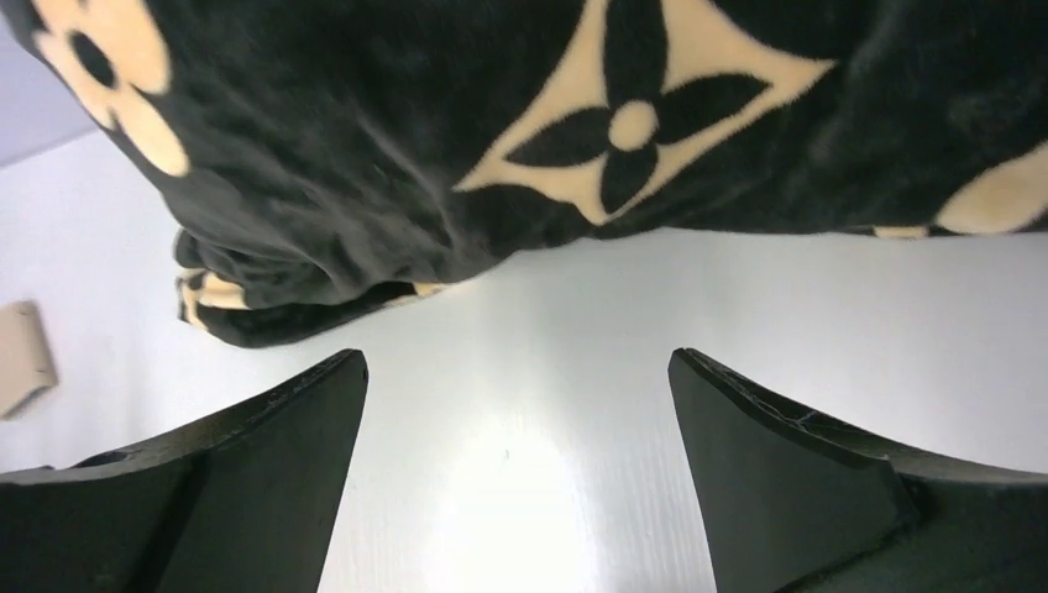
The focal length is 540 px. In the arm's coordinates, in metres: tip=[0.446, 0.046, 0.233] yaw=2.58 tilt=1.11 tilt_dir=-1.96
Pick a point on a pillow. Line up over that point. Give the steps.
Pillow: pixel (556, 124)
Spot straight below the gripper: (627, 384)
Gap right in the image ≈ -0.003 m
Gap up in the image ≈ 0.103 m
Image right, in the arm's axes = (cos(yaw), sin(yaw)) = (cos(2.58), sin(2.58)) = (-0.846, 0.533)
Image up, in the arm's axes = (-sin(yaw), cos(yaw)) = (-0.533, -0.846)
Move = gap right × image right + gap up × image up = -0.003 × (-0.846, 0.533) + 0.103 × (-0.533, -0.846) = (-0.052, -0.089) m
New position = tip + move = (0.446, 0.046) + (-0.052, -0.089) = (0.394, -0.043) m
Distance to move = √((-0.052)² + (-0.089)²) = 0.103 m
Lined up to begin with (within 0.02 m)? 0.103 ≥ 0.02, so no
